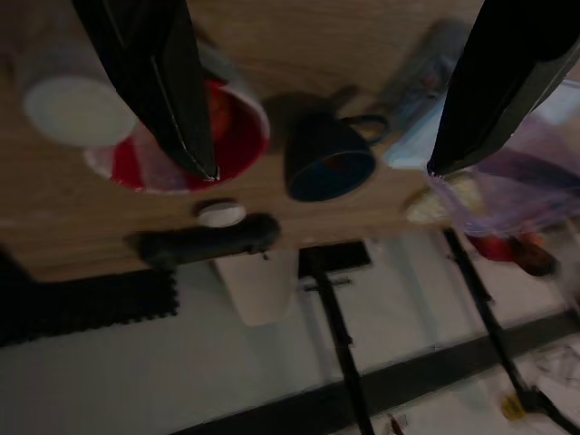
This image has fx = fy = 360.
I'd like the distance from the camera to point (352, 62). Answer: 31.7 cm
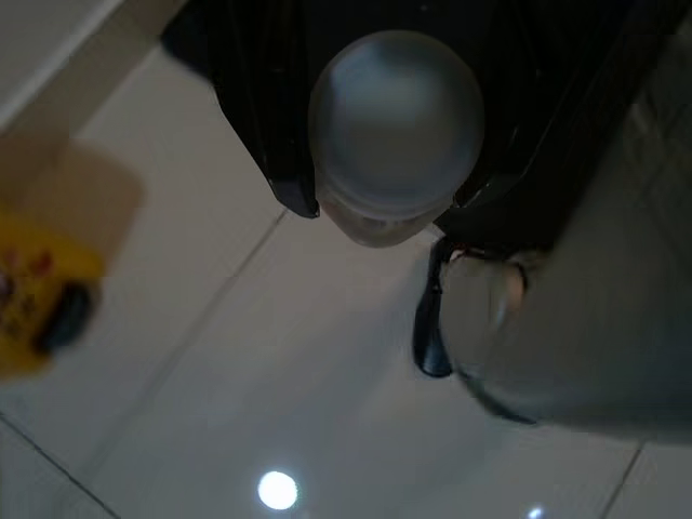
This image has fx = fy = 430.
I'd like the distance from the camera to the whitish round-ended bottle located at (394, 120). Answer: 8.0 cm
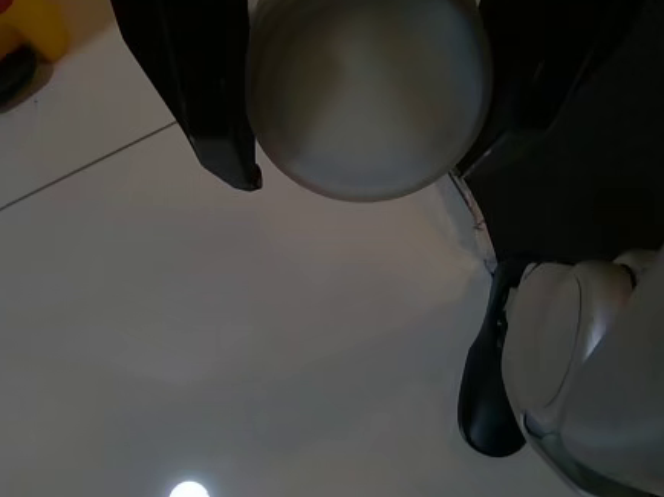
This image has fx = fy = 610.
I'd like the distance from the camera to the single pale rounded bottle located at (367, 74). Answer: 8.4 cm
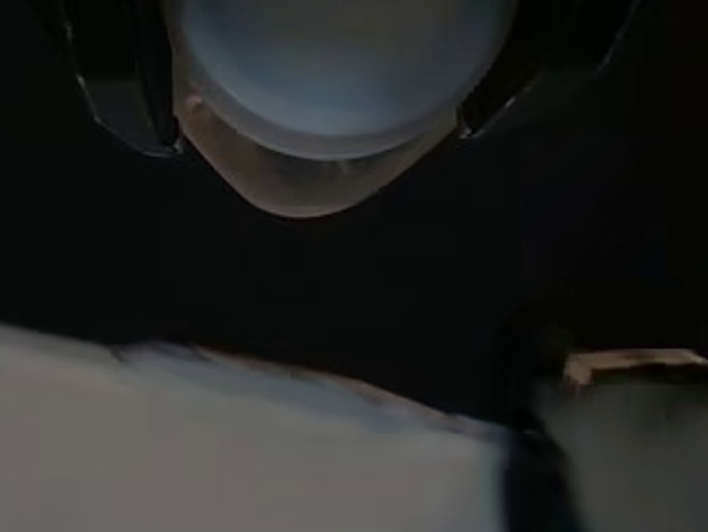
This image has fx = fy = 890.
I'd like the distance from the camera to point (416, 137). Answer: 9.5 cm
